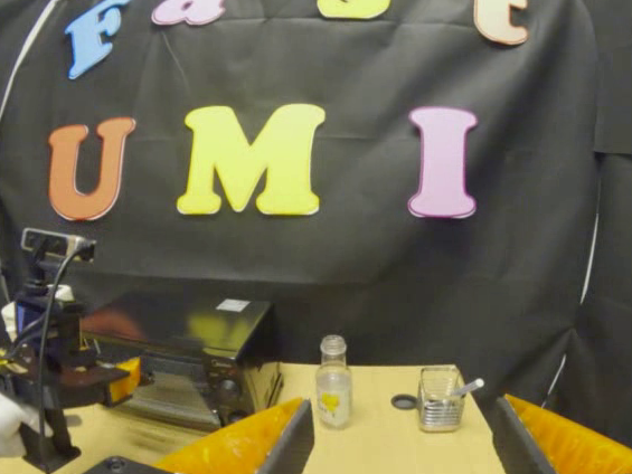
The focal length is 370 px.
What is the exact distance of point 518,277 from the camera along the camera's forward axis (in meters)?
0.778

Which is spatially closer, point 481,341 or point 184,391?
point 184,391

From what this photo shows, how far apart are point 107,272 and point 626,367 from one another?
127.4cm

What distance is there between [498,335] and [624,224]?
1.536ft

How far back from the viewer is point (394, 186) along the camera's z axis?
0.806 metres

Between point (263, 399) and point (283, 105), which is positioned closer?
point (263, 399)

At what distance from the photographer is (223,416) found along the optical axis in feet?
1.588

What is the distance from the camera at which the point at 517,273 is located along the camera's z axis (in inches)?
30.65

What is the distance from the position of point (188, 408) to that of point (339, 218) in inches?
21.84

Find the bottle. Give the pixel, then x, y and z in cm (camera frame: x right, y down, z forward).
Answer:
(332, 396), at (1.6, 28.4, 51.7)

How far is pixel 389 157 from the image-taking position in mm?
807

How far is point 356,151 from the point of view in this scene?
819mm

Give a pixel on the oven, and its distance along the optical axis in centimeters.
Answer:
(186, 353), 48.2 centimeters

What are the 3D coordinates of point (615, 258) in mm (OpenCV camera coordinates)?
(722, 45, 647)

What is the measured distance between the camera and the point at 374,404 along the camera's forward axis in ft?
1.992

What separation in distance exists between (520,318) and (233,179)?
32.42 inches

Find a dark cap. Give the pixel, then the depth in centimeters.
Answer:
(404, 403), 59.6 centimeters

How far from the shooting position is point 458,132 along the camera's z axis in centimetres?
77.9

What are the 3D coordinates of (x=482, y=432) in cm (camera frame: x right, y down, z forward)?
(26.9, 38.2, 47.9)
